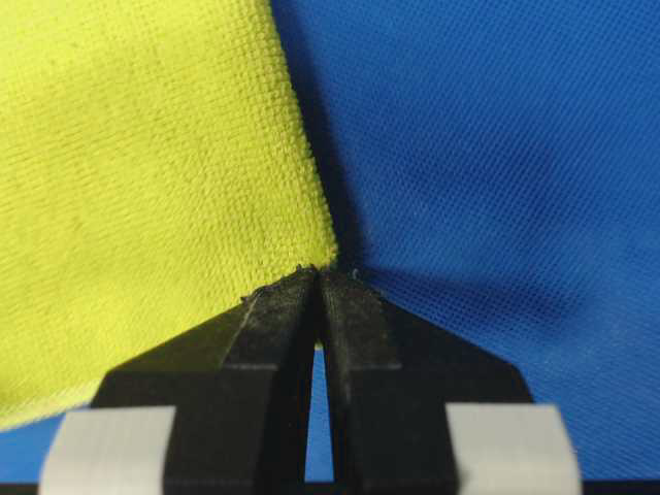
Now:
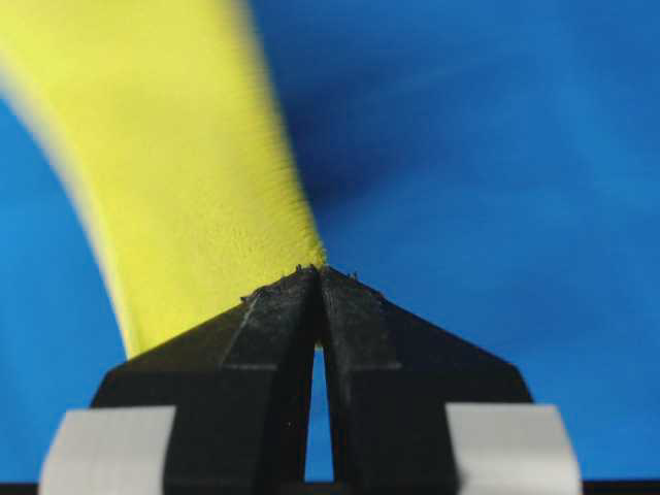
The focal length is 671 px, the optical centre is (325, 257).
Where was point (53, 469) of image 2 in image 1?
on the gripper
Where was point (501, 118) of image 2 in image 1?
out of view
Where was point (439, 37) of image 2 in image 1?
out of view
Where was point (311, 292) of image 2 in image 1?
on the gripper
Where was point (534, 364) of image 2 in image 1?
out of view
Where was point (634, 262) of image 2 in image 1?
out of view
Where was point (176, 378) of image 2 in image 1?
on the gripper
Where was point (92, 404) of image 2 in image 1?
on the gripper
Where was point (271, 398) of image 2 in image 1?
on the gripper
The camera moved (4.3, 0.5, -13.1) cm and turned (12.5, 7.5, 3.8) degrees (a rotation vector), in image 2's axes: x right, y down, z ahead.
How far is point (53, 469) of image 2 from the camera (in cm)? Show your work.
Match in image 1: it moves with the camera, so can't triangulate
Depth by eye ≈ 7.1 cm
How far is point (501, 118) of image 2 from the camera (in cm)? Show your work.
Match in image 1: out of view, so can't triangulate
Depth by eye ≈ 32.3 cm
